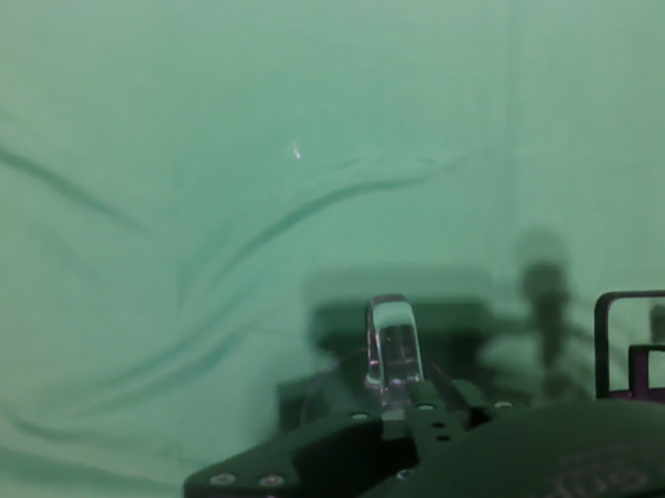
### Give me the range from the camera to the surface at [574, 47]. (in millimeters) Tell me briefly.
It's 344 mm away.

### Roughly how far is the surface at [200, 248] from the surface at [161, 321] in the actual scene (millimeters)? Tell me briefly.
I get 45 mm.

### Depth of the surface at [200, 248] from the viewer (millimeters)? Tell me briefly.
Around 340 mm.

